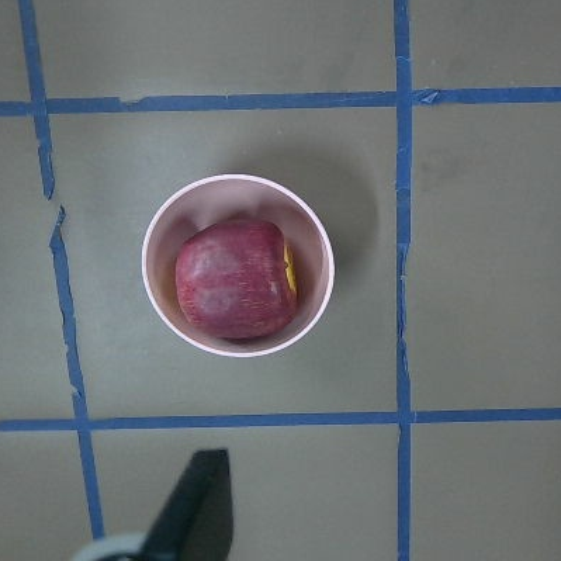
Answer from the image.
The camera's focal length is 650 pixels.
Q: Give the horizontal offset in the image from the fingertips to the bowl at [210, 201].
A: Left: 125 mm
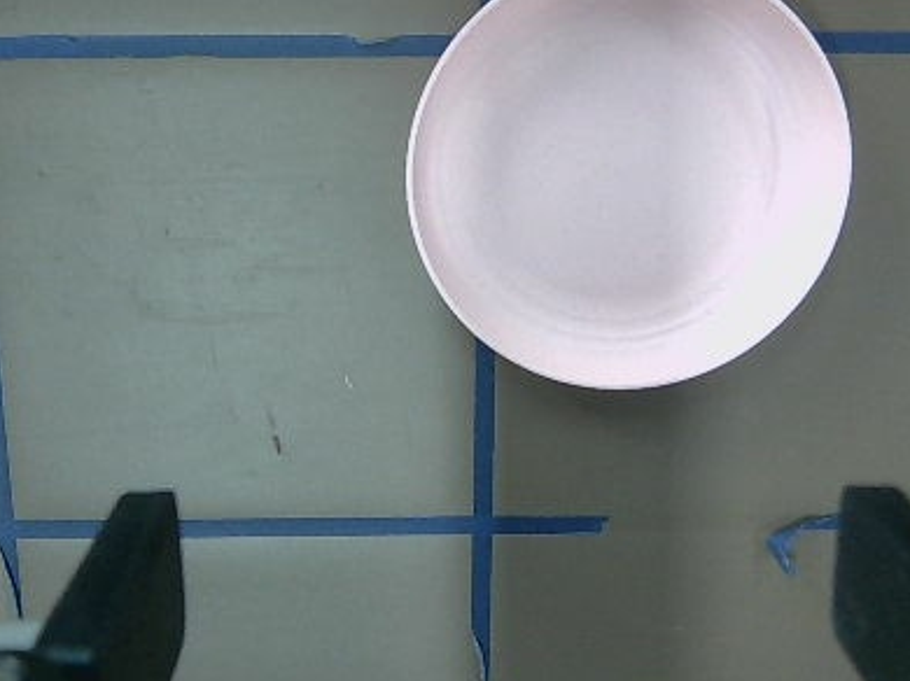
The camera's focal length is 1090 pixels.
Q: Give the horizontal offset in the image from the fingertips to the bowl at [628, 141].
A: Right: 73 mm
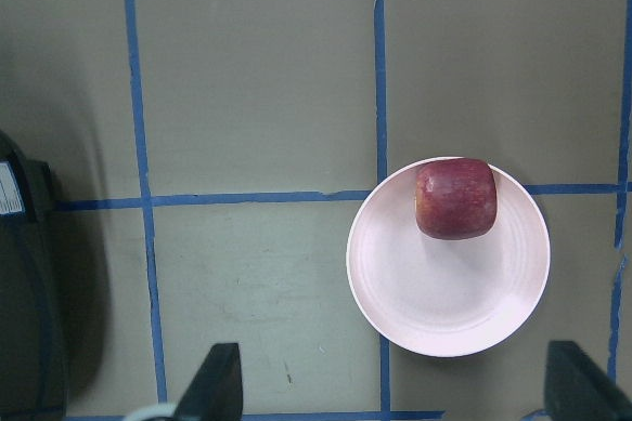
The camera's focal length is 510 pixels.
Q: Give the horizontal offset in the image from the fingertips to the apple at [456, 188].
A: Right: 69 mm
